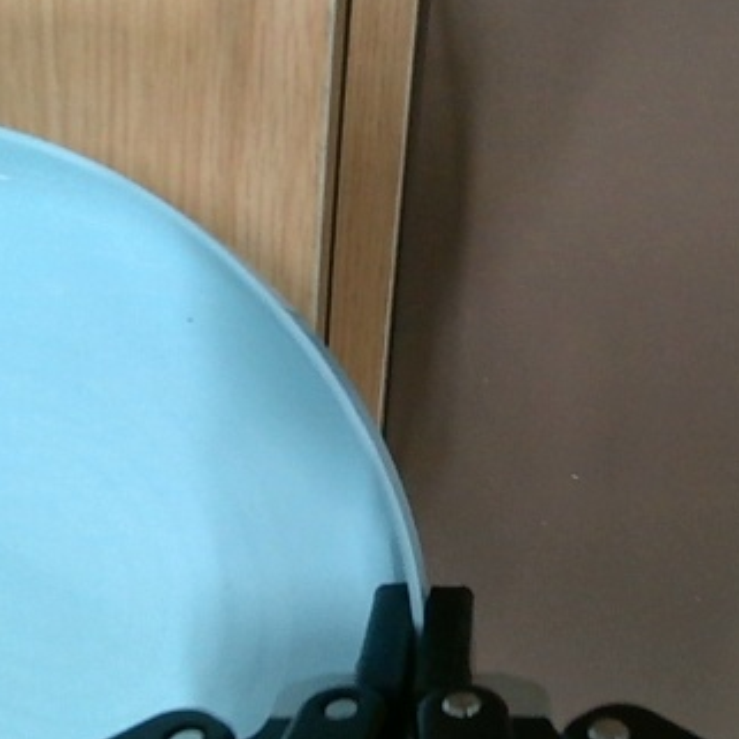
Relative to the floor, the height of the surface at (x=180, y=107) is 16cm.
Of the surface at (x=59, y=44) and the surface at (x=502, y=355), the surface at (x=502, y=355) is lower.
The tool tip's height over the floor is 20cm.
